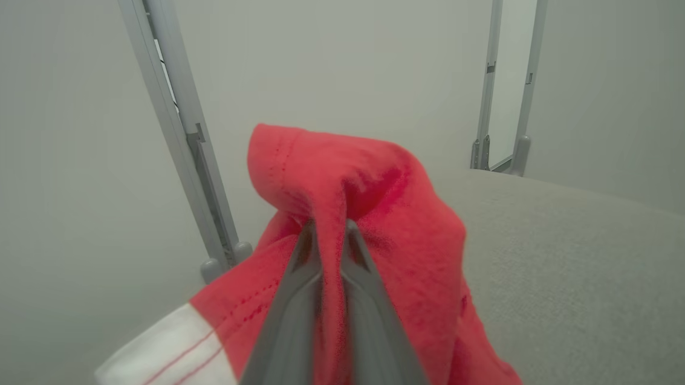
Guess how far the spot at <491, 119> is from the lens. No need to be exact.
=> approx. 108 cm
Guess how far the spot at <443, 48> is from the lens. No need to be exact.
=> approx. 84 cm
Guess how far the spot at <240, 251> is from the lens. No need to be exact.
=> approx. 62 cm
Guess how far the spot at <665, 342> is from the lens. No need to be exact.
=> approx. 22 cm
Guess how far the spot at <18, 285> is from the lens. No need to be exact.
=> approx. 39 cm
